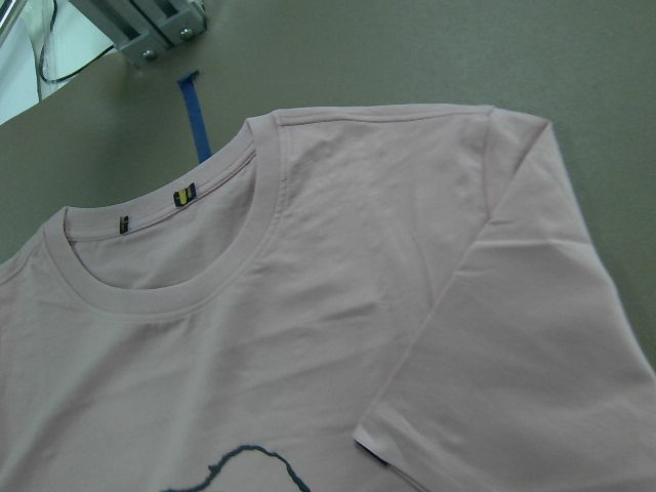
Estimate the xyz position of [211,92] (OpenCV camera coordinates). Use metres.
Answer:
(-0.083, -0.107, 0.335)

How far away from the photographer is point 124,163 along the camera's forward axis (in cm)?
34.3

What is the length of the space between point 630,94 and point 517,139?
60 mm

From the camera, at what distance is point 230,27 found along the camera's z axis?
0.35 metres

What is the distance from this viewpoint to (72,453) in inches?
11.40

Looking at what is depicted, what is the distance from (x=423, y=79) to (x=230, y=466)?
0.25 m

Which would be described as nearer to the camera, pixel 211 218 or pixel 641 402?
pixel 641 402

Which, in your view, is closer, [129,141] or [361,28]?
[361,28]

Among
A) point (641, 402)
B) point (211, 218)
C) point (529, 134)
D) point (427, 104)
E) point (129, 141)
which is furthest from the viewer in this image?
point (129, 141)

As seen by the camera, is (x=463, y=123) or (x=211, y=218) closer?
(x=463, y=123)

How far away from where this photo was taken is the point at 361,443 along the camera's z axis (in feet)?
0.79

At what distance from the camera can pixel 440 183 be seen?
265 mm

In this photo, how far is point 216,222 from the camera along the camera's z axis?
304 mm

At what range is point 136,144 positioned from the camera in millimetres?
344

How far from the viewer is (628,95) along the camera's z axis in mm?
247

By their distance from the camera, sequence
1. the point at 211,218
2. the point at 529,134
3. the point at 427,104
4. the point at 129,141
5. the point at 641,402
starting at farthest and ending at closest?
the point at 129,141, the point at 211,218, the point at 427,104, the point at 529,134, the point at 641,402

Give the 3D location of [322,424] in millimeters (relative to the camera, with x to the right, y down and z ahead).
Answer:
(-4, 95, 248)

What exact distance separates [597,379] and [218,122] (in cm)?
27.0

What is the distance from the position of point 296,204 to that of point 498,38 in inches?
6.09

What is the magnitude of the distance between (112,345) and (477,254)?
0.23 m

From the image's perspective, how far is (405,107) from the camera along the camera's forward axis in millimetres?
286

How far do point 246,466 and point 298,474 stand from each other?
3.0cm

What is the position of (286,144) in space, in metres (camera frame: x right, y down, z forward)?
(-0.027, -0.064, 0.304)
